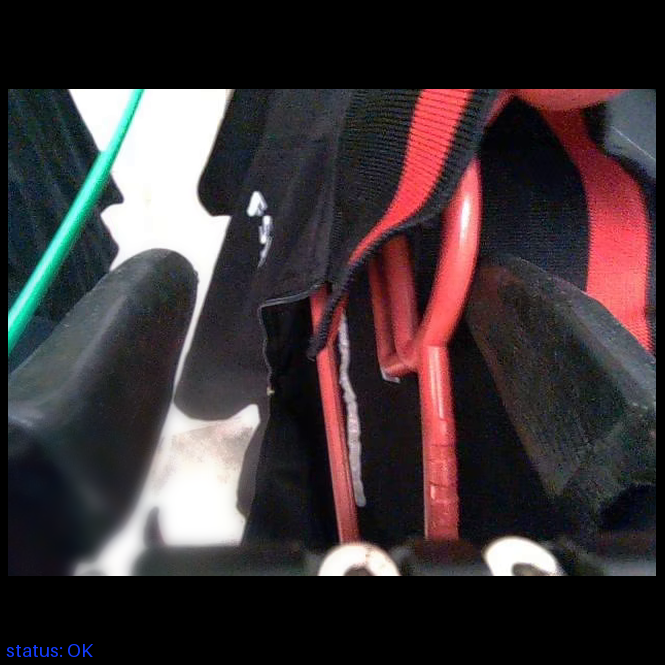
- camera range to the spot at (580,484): 65 millimeters
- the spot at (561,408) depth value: 69 millimeters
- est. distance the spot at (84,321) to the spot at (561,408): 78 millimeters
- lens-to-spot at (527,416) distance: 79 millimeters
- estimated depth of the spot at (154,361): 75 millimeters
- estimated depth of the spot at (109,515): 64 millimeters
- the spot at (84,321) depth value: 65 millimeters
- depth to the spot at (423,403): 97 millimeters
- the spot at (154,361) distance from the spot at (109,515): 26 millimeters
